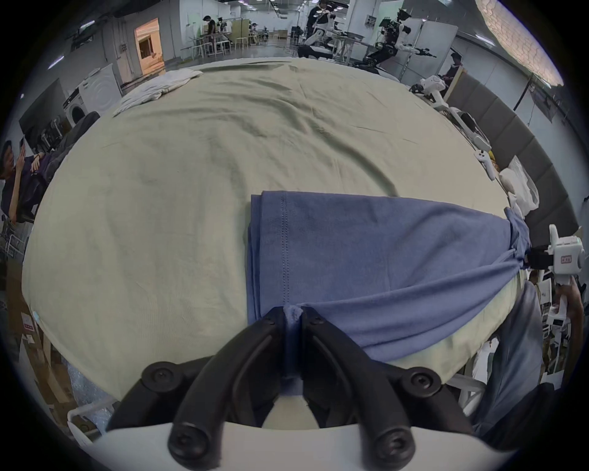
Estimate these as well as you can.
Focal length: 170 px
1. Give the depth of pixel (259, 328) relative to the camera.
Roughly 8.1 centimeters from the viewpoint.
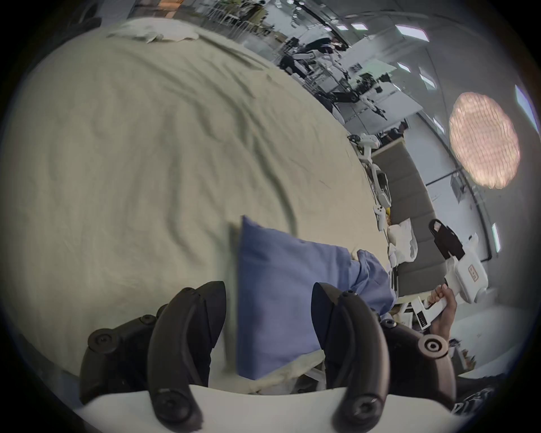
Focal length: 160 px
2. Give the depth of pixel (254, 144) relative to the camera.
Roughly 23.1 centimeters from the viewpoint.
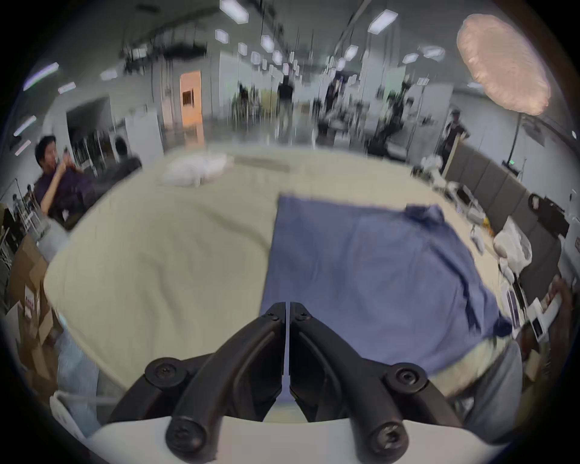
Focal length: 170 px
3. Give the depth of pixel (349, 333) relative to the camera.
Roughly 21.3 centimeters from the viewpoint.
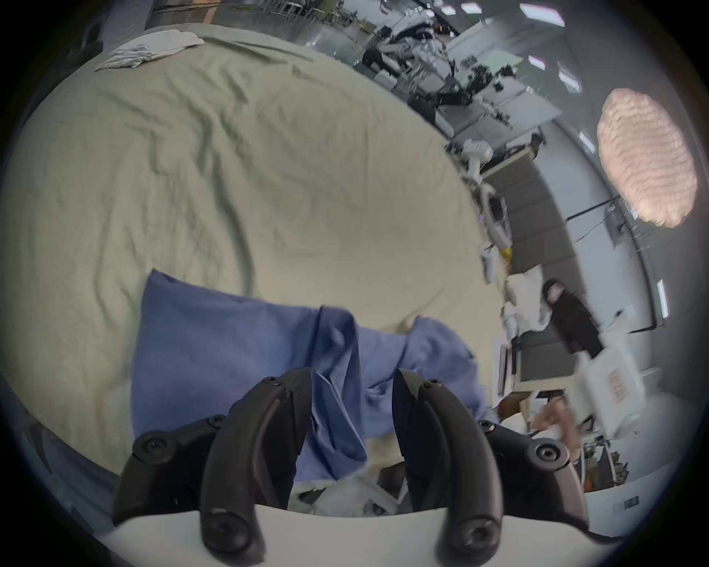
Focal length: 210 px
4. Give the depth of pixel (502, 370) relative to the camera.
Roughly 49.3 centimeters from the viewpoint.
